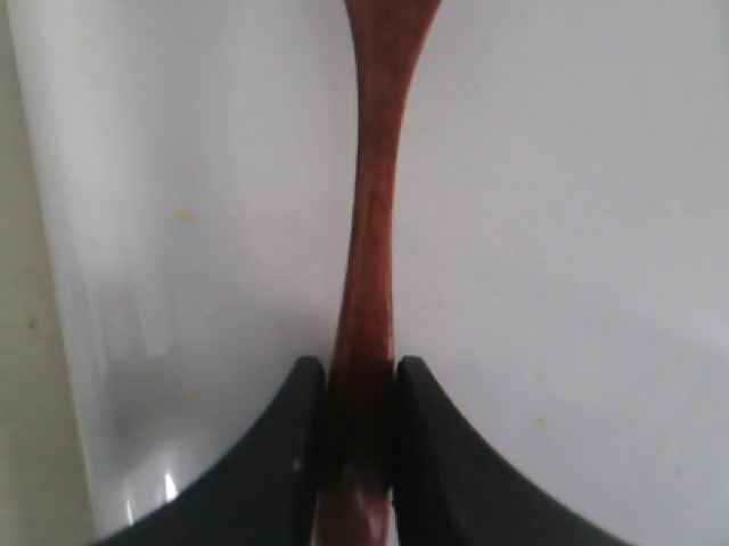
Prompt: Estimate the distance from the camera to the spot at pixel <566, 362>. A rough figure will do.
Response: 15 centimetres.

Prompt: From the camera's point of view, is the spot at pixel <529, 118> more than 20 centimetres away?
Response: No.

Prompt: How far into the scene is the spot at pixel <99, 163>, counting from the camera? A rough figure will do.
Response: 12 centimetres.

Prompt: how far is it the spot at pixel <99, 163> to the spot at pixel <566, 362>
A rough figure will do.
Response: 12 centimetres.

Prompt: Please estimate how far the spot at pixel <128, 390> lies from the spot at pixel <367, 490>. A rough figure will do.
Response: 6 centimetres.

